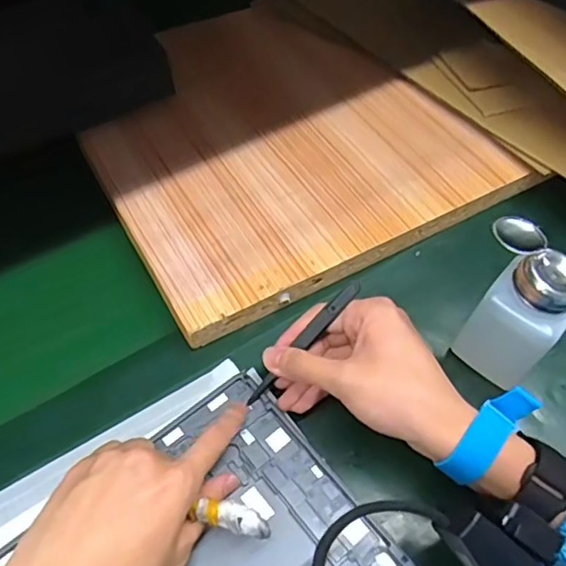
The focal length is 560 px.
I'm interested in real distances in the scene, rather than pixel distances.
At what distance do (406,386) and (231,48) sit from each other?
1.405ft

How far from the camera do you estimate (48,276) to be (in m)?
0.471

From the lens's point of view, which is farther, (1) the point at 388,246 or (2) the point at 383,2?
(2) the point at 383,2

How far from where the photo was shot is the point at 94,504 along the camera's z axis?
28.3 centimetres

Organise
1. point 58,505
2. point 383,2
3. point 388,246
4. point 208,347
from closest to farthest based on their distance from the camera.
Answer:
1. point 58,505
2. point 208,347
3. point 388,246
4. point 383,2

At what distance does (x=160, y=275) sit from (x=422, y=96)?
31.9 centimetres

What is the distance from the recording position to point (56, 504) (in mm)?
283

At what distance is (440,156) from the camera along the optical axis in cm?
51.2

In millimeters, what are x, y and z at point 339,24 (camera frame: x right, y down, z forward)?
(63, -287, 623)

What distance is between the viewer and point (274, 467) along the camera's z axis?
0.364 m

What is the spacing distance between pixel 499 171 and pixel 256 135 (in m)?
0.221

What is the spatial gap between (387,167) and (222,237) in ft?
0.542

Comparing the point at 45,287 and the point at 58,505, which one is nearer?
the point at 58,505

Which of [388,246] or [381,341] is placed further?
[388,246]

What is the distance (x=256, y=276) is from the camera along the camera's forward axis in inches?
16.77

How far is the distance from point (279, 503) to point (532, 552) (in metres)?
0.144

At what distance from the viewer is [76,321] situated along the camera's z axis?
439mm

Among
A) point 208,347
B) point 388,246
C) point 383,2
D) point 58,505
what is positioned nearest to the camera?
point 58,505

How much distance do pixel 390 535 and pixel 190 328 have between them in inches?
7.40

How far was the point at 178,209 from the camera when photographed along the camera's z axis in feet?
1.523

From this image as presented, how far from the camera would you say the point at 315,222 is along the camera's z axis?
1.512 ft

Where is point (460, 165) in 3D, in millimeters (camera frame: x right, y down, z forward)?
(159, -105, 505)

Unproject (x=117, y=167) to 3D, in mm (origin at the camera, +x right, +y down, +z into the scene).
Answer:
(-145, -102, 493)
